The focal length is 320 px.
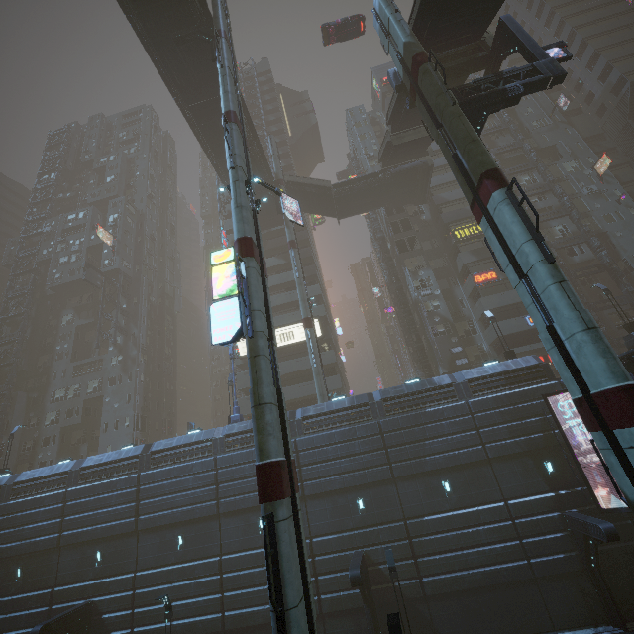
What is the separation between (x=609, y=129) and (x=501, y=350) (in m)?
37.8

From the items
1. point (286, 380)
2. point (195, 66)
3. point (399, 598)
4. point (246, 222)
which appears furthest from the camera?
point (286, 380)

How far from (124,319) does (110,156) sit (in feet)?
121

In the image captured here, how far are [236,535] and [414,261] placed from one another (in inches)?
1287

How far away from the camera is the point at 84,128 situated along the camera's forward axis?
70312 millimetres

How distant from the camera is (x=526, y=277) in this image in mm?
11938

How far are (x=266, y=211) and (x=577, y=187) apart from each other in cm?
3975

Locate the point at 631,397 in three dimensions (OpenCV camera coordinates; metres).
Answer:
(8.83, 2.27, 8.90)

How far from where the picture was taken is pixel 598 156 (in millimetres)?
43781

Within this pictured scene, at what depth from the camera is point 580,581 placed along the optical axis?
1694 cm

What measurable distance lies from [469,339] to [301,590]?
31875 mm

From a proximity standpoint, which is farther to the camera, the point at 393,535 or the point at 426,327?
the point at 426,327

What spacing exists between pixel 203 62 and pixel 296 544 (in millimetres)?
33582

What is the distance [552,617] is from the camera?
16594mm

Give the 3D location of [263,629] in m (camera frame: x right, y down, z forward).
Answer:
(-3.17, 18.33, 18.59)

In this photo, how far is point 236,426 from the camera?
24.3m

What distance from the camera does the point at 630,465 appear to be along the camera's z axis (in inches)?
358

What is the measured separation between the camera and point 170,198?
66.8 meters

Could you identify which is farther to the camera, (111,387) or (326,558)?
(111,387)

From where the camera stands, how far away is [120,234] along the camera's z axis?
50.3 m

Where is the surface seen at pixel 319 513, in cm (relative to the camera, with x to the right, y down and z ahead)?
(16, 1266, 2041)

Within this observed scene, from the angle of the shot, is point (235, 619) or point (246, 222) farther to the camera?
point (235, 619)

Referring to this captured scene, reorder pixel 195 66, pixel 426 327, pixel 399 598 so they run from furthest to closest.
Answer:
pixel 426 327
pixel 195 66
pixel 399 598
